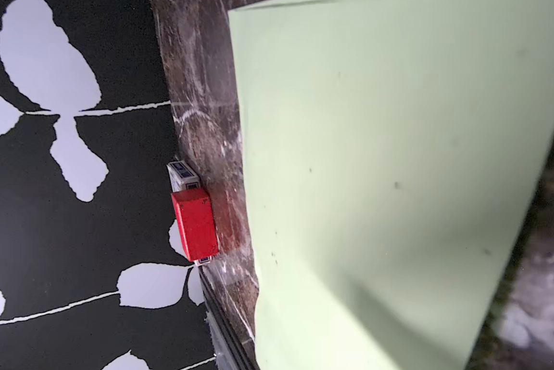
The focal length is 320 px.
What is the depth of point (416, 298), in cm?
9.2
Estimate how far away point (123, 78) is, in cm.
36.5
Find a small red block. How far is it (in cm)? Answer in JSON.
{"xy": [191, 201], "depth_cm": 29.1}
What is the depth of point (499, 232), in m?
0.066
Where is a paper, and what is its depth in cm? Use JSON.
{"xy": [403, 96], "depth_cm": 7.8}
